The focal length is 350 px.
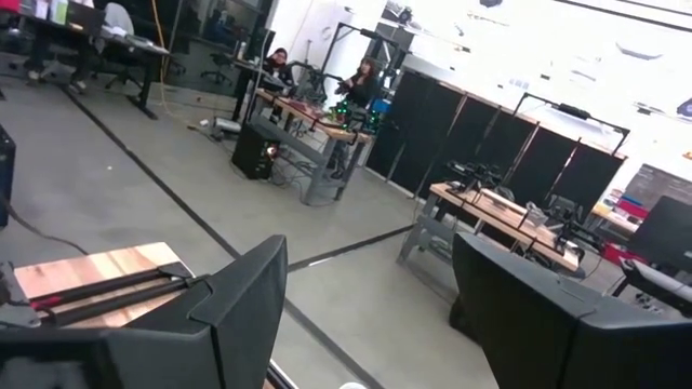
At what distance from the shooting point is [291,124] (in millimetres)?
4370

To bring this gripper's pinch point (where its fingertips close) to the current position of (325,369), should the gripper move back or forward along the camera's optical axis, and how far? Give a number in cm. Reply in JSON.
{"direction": "forward", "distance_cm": 178.1}

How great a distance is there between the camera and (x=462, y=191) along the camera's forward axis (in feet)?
10.017

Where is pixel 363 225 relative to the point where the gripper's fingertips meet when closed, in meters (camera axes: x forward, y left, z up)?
(3.742, -0.205, -0.324)

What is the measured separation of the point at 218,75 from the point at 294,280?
4.011 meters

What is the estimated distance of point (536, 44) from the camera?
158.33 inches

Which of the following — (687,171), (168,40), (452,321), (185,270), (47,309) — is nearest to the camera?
(47,309)

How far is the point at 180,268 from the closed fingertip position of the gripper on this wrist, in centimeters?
89.2

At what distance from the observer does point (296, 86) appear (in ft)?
14.803

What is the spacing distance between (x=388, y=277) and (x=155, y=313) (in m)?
3.109

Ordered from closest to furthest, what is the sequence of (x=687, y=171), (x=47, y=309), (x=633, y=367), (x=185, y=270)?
(x=633, y=367) < (x=47, y=309) < (x=185, y=270) < (x=687, y=171)

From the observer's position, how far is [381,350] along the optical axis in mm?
2185

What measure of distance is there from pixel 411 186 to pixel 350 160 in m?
1.140

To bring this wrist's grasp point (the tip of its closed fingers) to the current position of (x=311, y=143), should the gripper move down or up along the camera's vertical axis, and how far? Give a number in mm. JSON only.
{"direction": "up", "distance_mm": 634}

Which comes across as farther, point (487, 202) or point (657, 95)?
point (657, 95)

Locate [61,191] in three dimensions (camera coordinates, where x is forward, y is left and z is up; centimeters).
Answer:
(238.5, 194.6, 1.5)

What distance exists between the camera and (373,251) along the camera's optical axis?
3.402m

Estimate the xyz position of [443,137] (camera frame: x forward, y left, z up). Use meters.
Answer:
(4.584, -1.304, 0.736)

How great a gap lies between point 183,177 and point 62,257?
4.817ft

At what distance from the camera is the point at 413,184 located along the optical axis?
4.870 metres

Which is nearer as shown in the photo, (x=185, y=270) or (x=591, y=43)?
(x=185, y=270)

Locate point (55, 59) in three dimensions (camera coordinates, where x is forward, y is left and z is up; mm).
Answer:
(3980, 3308, 1538)

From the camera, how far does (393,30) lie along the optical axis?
4.798 m

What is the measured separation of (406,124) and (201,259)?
3455 millimetres

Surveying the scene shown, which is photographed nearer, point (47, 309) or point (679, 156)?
point (47, 309)

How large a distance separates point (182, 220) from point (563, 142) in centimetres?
392.6

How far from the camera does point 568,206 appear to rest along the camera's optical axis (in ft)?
9.490
